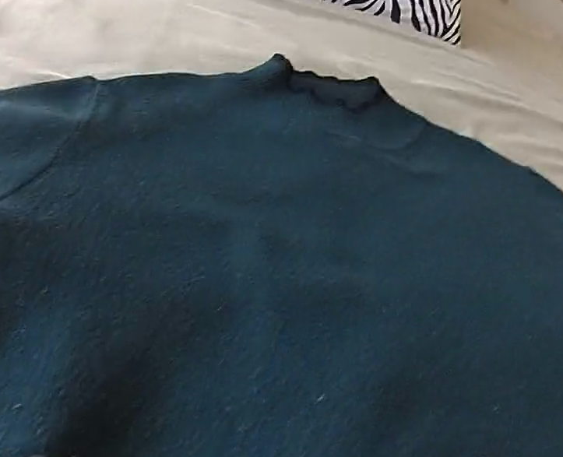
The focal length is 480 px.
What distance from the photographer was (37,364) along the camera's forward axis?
0.17 meters

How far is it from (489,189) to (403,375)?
231mm

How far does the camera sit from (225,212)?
0.854 feet

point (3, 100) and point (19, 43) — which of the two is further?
point (19, 43)

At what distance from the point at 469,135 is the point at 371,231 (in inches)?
9.88

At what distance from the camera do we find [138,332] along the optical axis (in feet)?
0.63

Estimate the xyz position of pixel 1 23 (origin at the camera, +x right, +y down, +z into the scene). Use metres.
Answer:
(-0.274, -0.221, 0.391)

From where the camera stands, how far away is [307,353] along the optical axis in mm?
210

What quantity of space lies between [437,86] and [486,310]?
1.197 feet

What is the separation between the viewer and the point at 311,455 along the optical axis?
0.566 ft

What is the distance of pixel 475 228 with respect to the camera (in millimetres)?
331

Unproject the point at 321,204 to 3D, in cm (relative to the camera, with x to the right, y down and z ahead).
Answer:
(2.5, -1.5, 29.4)

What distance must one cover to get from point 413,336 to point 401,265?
5.1 cm

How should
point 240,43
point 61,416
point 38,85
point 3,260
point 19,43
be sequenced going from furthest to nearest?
point 240,43
point 19,43
point 38,85
point 3,260
point 61,416

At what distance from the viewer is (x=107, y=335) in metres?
0.19

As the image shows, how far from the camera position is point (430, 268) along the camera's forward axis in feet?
0.93

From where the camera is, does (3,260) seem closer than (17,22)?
Yes

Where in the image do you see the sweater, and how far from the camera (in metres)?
(277,340), 0.211 metres
